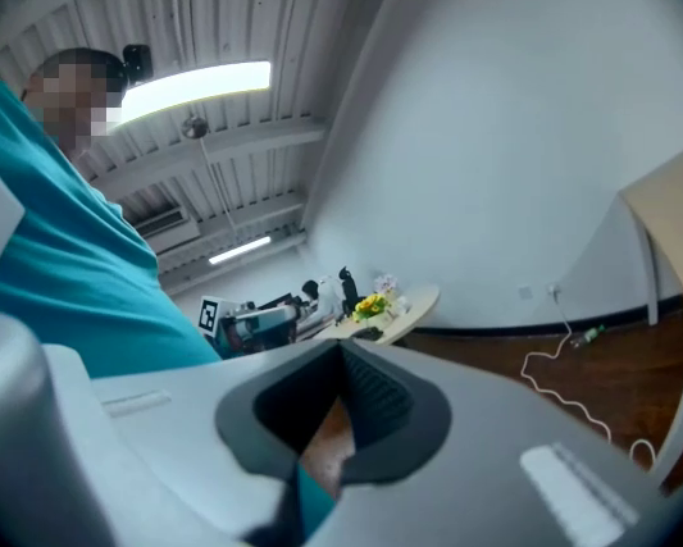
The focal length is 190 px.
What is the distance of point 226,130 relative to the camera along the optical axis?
4.504ft

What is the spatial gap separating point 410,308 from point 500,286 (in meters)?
0.742

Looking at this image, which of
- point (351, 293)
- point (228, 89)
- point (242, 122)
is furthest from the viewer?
point (351, 293)

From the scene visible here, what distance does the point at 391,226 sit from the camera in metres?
1.762

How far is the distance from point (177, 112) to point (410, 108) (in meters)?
1.830

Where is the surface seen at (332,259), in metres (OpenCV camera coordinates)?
(-0.152, -0.238, 3.287)

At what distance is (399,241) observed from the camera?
5.794 ft

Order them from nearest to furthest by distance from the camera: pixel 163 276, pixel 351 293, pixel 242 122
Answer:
pixel 242 122, pixel 351 293, pixel 163 276

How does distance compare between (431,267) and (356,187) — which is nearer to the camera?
(431,267)

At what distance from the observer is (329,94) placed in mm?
1513

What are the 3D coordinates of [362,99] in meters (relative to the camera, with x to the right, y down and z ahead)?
(0.187, -1.481, 1.276)

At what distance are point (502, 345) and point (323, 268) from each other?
125.63 inches

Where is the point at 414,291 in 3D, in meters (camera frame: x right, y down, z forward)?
(0.452, 0.116, 1.173)

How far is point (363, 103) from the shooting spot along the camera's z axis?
1.287 meters

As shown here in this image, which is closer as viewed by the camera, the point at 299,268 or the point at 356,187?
the point at 356,187

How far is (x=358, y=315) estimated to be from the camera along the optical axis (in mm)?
905

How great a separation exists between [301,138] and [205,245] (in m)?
2.662

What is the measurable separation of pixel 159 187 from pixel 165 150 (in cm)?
56.9

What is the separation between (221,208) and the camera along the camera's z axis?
2488 millimetres

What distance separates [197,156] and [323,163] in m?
1.387

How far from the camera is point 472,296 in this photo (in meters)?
1.337

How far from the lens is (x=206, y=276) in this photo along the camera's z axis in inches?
130.85

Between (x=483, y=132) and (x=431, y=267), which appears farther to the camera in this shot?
(x=431, y=267)
